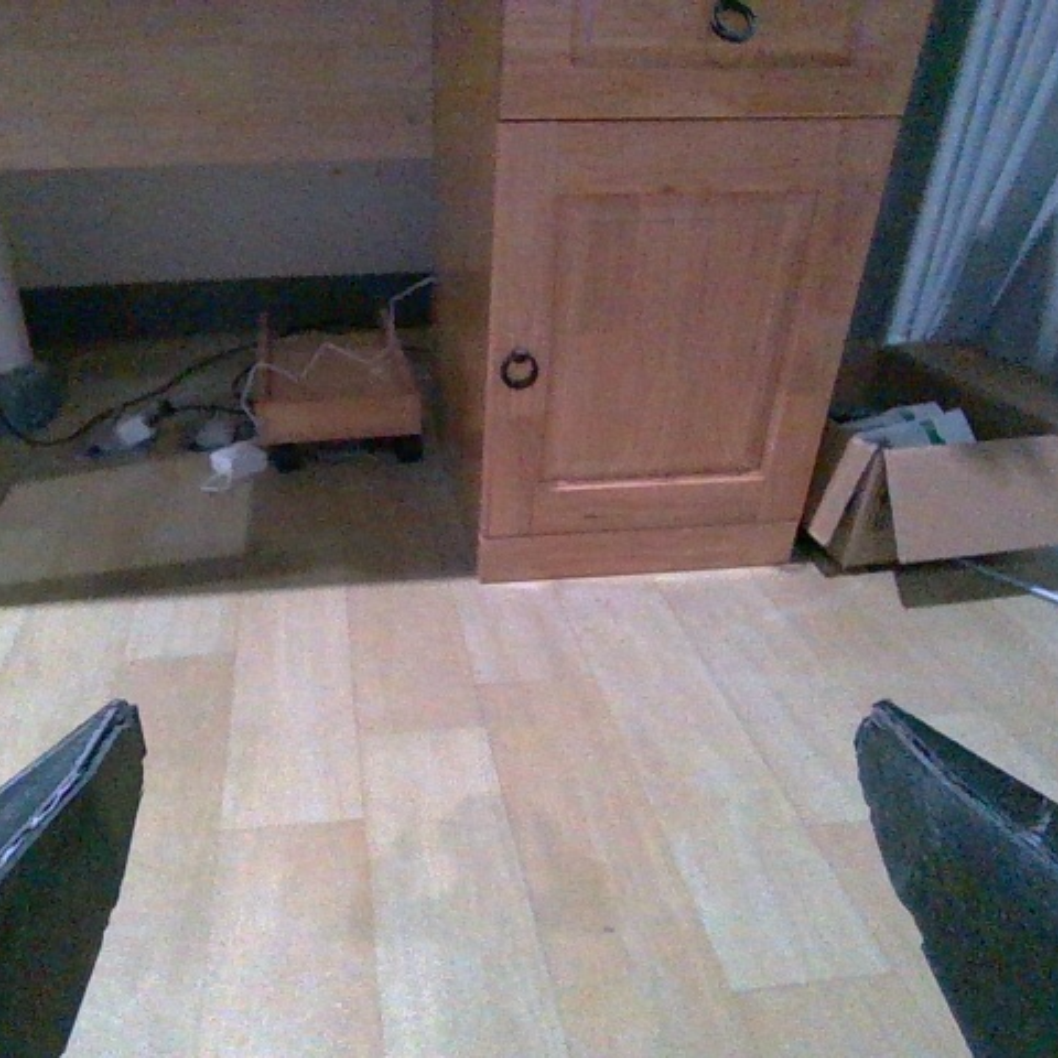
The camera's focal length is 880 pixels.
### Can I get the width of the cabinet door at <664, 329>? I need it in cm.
I'd estimate 39.6cm.

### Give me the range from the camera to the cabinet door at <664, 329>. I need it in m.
Somewhere near 0.963m.

